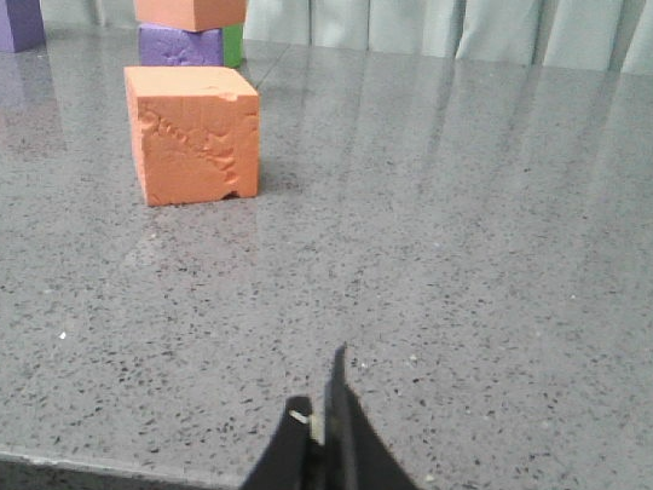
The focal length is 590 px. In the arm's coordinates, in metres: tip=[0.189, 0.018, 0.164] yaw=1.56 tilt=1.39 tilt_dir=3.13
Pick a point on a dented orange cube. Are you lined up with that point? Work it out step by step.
Dented orange cube: at (192, 114)
Where the gripper would land if lowered straight down: below the picture
Gap right in the picture ≈ -0.065 m
Gap up in the picture ≈ 0.223 m
Picture right, in the arm's axes = (cos(yaw), sin(yaw)) = (cos(1.56), sin(1.56)) = (0.011, 1.000)
Picture up, in the arm's axes = (-sin(yaw), cos(yaw)) = (-1.000, 0.011)
Move = gap right × picture right + gap up × picture up = -0.065 × (0.011, 1.000) + 0.223 × (-1.000, 0.011) = (-0.224, -0.063) m
New position = tip + move = (0.189, 0.018) + (-0.224, -0.063) = (-0.035, -0.045) m
Distance to move = √((-0.224)² + (-0.063)²) = 0.233 m
Lined up (within 0.02 m)? 0.233 ≥ 0.02, so no
